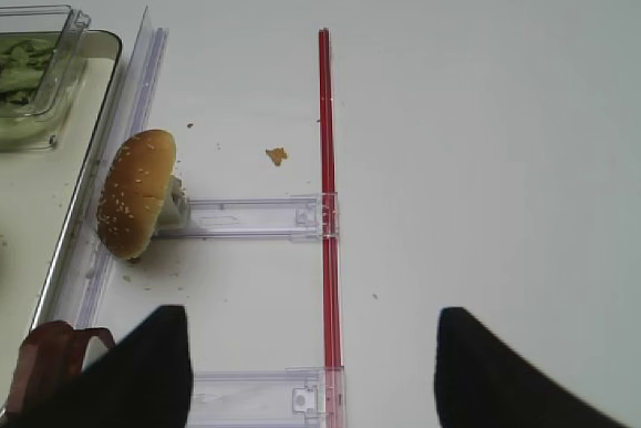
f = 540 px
- how far ahead of the gripper tips is the crumb at column 277, row 155 along its axis
(in millimetres) Tell me briefly.
- 328 millimetres more.
- Quick one: lateral offset from the jaws to the crumb at column 277, row 155? (in millimetres) Answer in a sentence.
- It comes to 28 millimetres to the left.
